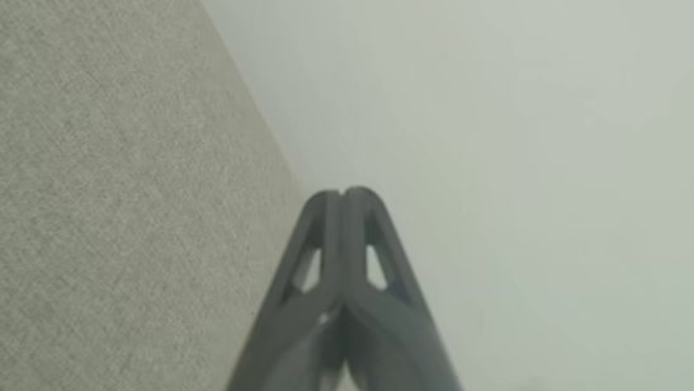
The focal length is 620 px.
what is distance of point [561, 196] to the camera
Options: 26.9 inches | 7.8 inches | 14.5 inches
26.9 inches
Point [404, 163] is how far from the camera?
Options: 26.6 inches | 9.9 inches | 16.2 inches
26.6 inches
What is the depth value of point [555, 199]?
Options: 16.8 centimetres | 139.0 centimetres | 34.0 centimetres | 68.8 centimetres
68.8 centimetres
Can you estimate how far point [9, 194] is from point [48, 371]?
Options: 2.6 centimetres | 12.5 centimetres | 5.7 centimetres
5.7 centimetres
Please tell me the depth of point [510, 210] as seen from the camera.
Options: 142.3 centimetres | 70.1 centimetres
70.1 centimetres
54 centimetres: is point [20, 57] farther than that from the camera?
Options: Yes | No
No
